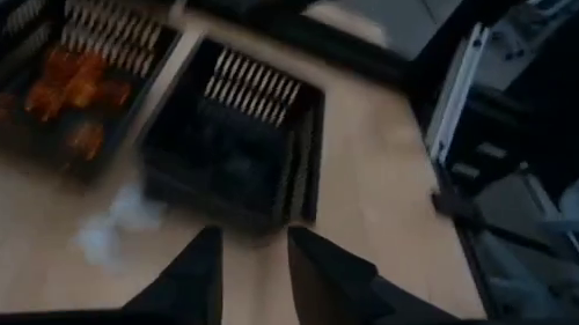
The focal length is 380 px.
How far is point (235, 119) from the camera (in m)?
0.326
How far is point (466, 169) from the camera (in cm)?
52.9
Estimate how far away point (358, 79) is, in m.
0.464
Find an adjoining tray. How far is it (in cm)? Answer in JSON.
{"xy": [231, 142], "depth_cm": 30.6}
